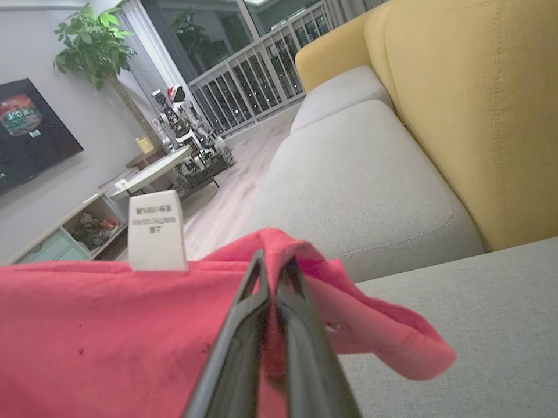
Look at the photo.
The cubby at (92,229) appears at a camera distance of 2.53 m.
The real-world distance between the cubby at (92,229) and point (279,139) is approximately 2.11 m.
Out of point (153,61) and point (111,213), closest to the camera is point (111,213).
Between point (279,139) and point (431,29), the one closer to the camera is point (431,29).
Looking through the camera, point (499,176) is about 0.47 m away.
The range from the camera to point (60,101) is 2.80 m.
